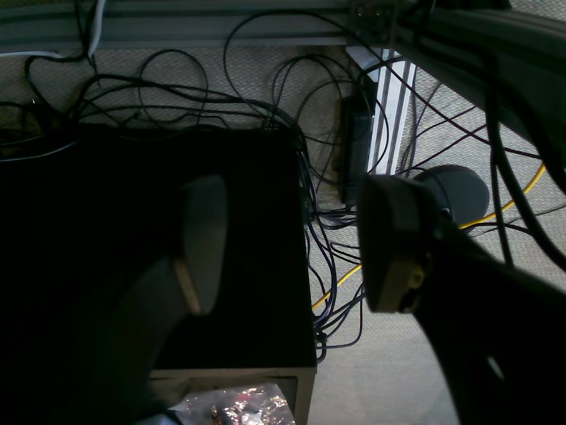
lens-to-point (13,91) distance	65 centimetres
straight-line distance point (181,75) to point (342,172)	37 centimetres
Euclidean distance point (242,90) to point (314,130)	16 centimetres
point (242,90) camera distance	63 centimetres
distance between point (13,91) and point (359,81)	67 centimetres
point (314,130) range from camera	67 centimetres
